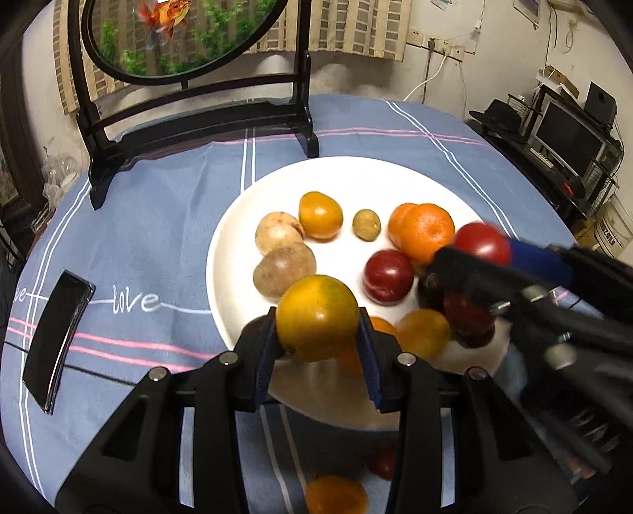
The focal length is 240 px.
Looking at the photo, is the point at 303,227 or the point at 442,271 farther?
the point at 303,227

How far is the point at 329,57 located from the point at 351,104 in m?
0.544

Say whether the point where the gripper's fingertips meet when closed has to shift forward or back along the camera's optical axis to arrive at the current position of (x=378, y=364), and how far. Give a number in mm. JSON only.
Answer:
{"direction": "back", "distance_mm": 54}

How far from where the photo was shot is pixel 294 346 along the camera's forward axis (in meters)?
0.093

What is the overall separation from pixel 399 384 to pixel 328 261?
0.140 meters

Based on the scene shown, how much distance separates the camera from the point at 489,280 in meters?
0.067

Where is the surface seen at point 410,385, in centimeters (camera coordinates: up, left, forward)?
(-4.1, -2.9, 6.2)

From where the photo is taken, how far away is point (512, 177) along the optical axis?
1.078 ft

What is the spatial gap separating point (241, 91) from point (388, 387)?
3.386 feet

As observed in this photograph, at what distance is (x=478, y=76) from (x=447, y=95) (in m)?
0.251

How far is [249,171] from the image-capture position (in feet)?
0.962

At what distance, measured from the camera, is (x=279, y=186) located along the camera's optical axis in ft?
0.746

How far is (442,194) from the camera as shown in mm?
234

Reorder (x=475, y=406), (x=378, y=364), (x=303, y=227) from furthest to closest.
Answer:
(x=303, y=227) → (x=378, y=364) → (x=475, y=406)

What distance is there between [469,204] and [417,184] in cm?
8.7

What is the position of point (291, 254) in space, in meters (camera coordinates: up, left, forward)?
(-0.002, 0.015, 0.153)

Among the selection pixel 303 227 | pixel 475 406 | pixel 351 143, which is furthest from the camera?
pixel 351 143

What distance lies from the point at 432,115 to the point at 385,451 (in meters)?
0.590

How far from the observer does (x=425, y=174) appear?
0.295 meters

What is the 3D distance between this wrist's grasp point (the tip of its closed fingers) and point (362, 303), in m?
0.061

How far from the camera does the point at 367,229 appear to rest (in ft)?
0.673

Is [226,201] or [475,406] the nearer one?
[475,406]

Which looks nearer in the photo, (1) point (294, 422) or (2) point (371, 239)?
(1) point (294, 422)

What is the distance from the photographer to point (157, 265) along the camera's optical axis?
0.613 ft

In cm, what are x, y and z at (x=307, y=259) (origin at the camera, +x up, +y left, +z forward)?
(-0.6, 0.6, 15.6)

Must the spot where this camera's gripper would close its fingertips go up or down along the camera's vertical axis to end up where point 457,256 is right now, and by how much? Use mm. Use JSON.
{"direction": "up", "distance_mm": 32}

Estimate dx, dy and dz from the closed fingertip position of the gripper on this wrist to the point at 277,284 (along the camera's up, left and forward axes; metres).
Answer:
(0.014, 0.023, 0.019)
